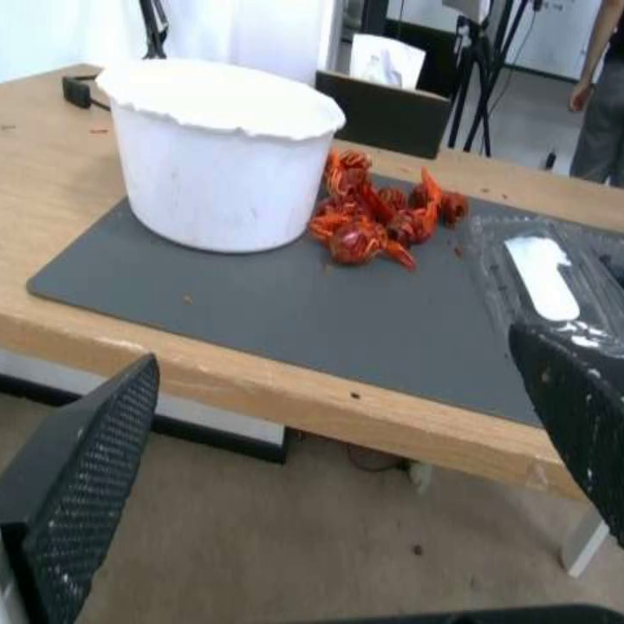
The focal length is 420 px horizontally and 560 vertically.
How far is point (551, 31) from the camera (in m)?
2.392
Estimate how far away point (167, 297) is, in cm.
31.5
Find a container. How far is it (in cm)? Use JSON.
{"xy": [223, 144], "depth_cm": 31.8}
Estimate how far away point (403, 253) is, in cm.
40.8
